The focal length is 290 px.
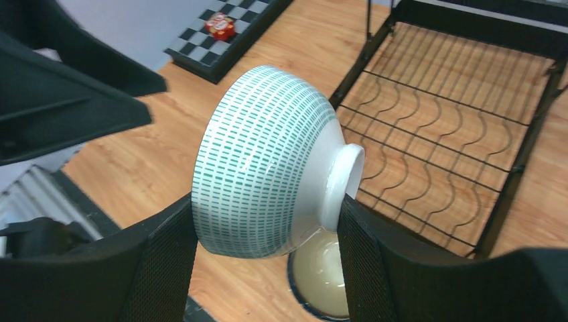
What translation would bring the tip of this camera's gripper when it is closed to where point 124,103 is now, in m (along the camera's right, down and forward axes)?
(-0.087, -0.053, 0.021)

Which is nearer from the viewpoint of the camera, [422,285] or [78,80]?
[422,285]

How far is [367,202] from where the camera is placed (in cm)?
45.7

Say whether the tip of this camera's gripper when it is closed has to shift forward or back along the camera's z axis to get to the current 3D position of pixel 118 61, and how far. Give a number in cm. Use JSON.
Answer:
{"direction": "forward", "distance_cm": 9.5}

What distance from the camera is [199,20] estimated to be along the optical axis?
2.279 ft

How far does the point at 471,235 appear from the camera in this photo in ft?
1.32

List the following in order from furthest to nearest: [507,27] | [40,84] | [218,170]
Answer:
[507,27] > [40,84] > [218,170]

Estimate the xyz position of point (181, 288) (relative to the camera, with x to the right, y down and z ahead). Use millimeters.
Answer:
(-38, 49, 108)

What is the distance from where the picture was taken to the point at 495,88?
0.50 meters

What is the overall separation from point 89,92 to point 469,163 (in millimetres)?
501

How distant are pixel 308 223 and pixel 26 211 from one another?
69.7cm

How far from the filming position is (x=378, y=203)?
453 millimetres

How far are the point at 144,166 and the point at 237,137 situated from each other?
523mm

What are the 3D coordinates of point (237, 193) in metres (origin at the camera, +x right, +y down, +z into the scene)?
(-0.018, 0.014, 0.118)

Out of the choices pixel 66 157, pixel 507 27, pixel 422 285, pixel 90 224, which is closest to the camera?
pixel 422 285

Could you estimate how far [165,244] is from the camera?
0.09 meters

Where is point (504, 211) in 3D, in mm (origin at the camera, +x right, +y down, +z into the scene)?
(284, 66, 363)

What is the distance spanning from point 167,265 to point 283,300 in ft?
1.20

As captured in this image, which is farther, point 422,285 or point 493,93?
point 493,93

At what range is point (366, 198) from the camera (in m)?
0.46

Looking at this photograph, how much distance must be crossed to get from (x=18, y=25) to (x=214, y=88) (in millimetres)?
444

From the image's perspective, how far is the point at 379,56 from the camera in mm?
583

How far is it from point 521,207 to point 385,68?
324 mm

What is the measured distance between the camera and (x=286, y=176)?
0.12m

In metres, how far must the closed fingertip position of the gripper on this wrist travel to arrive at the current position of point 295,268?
0.24

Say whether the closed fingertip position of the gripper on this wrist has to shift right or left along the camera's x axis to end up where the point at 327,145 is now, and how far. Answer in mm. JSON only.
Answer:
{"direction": "right", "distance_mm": 27}

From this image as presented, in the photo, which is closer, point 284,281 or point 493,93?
point 284,281
